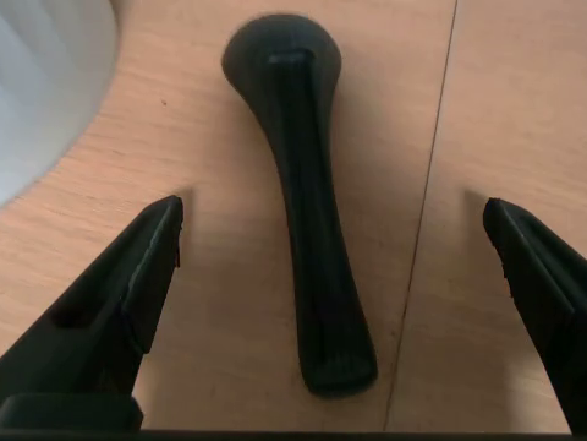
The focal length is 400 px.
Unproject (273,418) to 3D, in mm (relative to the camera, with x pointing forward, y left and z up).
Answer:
(127, 6, -63)

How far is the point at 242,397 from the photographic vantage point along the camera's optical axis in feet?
0.423

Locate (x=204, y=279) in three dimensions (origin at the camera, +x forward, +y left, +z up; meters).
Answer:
(0.140, 0.031, -0.021)

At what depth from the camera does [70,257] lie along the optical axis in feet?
0.467

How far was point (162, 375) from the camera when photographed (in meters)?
0.131

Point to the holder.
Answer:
(3, 97)

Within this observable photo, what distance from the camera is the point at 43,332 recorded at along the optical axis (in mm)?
76

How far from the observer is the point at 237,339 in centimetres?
13.3

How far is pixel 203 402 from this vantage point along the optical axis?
129 mm

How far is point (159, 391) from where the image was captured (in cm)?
13.0

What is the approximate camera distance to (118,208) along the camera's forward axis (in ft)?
0.481

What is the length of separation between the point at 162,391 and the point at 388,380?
2.89 inches

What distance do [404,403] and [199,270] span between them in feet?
0.267

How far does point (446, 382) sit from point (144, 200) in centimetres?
12.2

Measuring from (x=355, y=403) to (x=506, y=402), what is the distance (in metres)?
0.050
